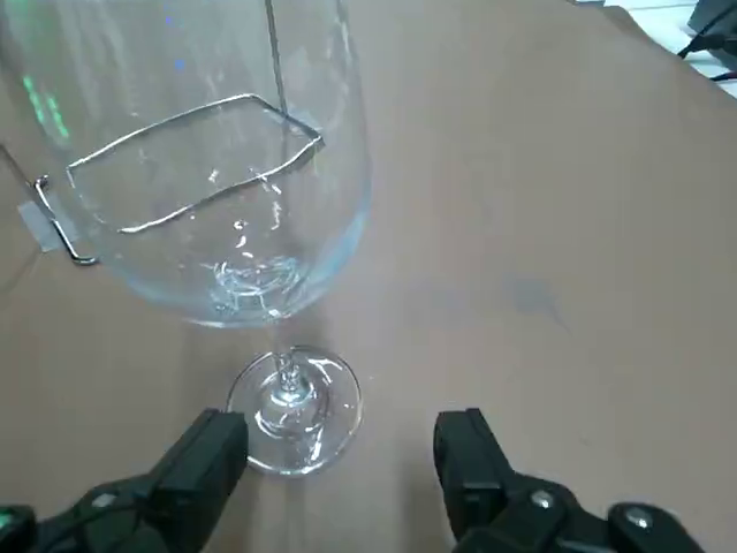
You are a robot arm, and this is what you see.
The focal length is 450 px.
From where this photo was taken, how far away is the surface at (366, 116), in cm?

It's 41.0 centimetres away.

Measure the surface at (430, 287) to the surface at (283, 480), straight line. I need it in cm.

Somewhere around 13.9 centimetres.

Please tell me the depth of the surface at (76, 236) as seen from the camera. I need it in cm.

Estimated at 30.6 centimetres.

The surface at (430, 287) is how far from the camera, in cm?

Around 27.9 centimetres.

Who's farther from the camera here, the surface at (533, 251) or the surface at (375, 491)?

Farther: the surface at (533, 251)

